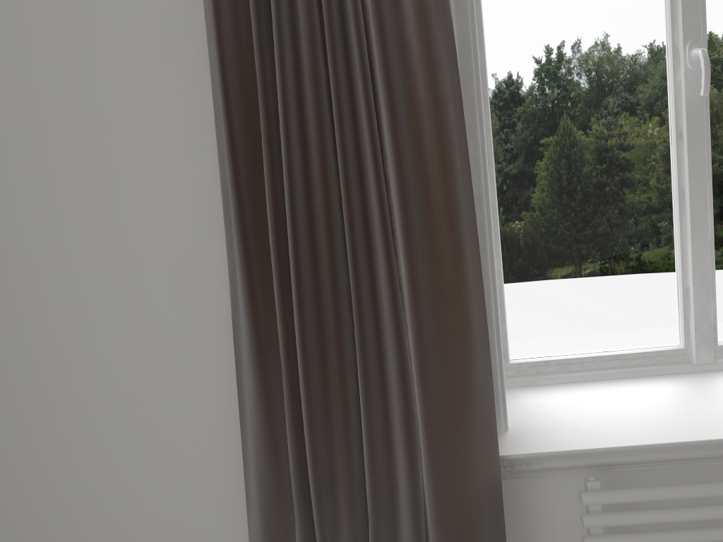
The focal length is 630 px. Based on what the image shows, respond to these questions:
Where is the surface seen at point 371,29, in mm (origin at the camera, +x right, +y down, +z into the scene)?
(19, -439, 1136)

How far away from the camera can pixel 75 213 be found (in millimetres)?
1338

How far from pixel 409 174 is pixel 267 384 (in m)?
0.49

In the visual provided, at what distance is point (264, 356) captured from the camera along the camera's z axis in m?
1.23

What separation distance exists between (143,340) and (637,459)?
1.08 metres

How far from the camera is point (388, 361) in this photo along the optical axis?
1.21m

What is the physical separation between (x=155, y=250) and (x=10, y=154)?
1.20 ft

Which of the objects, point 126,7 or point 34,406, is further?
point 34,406

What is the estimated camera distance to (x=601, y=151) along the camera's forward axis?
1.60 m

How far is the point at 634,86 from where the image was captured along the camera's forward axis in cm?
158

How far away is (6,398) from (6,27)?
80 cm

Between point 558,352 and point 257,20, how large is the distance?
1121 mm

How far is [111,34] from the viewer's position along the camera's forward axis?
4.21ft

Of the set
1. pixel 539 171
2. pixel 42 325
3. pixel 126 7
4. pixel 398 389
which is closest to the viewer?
pixel 398 389

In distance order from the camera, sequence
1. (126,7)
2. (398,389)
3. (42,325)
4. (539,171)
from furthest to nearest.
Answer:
(539,171)
(42,325)
(126,7)
(398,389)

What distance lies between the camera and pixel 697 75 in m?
1.53

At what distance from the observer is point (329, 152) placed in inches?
45.9

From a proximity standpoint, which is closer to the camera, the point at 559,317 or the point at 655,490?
the point at 655,490

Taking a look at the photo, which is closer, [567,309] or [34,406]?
[34,406]

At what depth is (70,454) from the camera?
141 centimetres

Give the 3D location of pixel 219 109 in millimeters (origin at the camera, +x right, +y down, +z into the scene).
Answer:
(-278, -319, 1231)

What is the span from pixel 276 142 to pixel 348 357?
0.43 meters

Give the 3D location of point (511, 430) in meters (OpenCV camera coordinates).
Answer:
(0.33, 0.35, 1.38)
